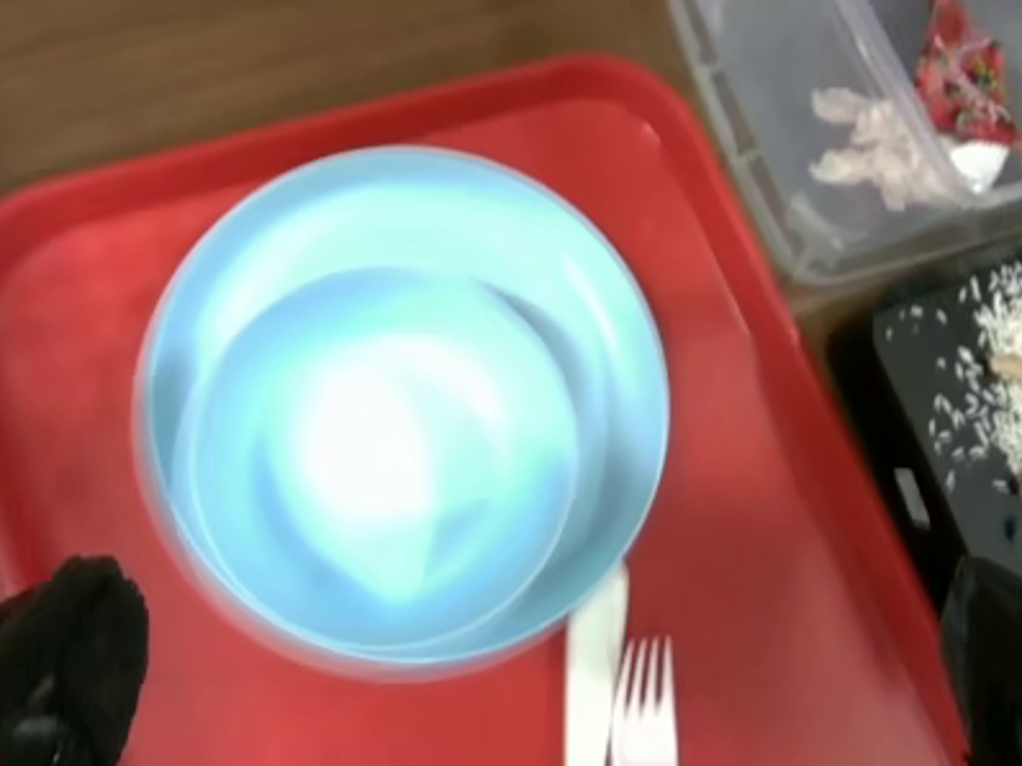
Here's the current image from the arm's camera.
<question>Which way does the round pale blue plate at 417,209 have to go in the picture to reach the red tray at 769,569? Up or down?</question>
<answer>Down.</answer>
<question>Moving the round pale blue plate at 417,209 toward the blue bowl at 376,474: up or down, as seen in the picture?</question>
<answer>Down.</answer>
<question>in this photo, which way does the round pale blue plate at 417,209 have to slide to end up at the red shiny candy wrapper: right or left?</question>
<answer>Right.</answer>
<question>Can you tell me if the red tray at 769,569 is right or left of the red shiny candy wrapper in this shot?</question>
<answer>Left.</answer>
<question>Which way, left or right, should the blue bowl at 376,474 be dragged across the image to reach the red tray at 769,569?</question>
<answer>Right.</answer>
